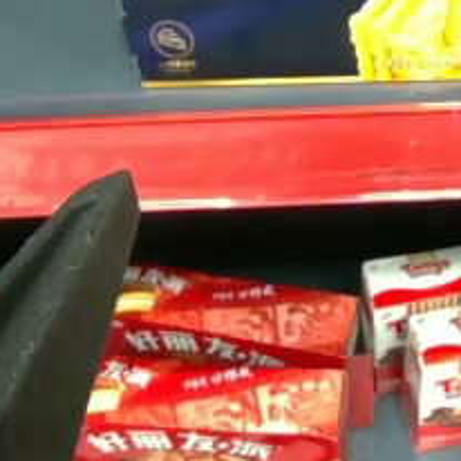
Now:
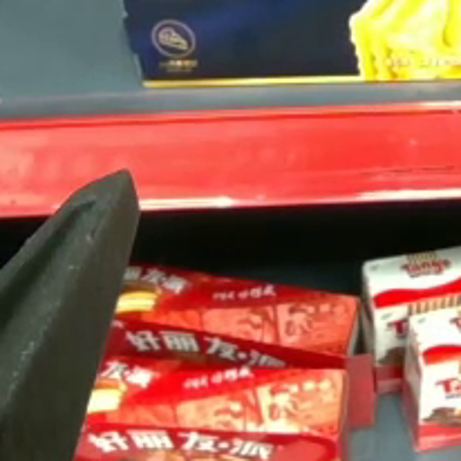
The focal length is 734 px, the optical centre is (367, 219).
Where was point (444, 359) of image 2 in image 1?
[443, 359]
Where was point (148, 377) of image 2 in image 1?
[147, 377]
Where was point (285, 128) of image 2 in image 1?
[284, 129]
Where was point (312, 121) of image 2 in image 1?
[311, 122]
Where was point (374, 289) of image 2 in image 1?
[374, 289]
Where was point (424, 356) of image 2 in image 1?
[423, 357]
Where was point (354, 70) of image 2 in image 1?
[354, 70]
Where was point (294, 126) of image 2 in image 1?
[293, 127]
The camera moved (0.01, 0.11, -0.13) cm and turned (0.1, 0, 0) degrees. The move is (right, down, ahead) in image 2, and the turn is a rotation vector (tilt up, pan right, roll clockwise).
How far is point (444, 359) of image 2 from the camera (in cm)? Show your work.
Same point in image 1: (443, 359)
Lens distortion: small
Without the rotation = (443, 359) rotated by (-0.1, 0, 0) degrees = (443, 360)
Parallax in x = 443 − 444 = -1 px, too small to triangulate
Estimated depth ≈ 53.0 cm
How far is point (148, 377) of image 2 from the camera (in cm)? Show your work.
Same point in image 1: (147, 377)
Lens distortion: small
Without the rotation = (147, 377) rotated by (-0.1, 0, 0) degrees = (147, 378)
Parallax in x = 147 − 148 = -1 px, too small to triangulate
Estimated depth ≈ 54.1 cm
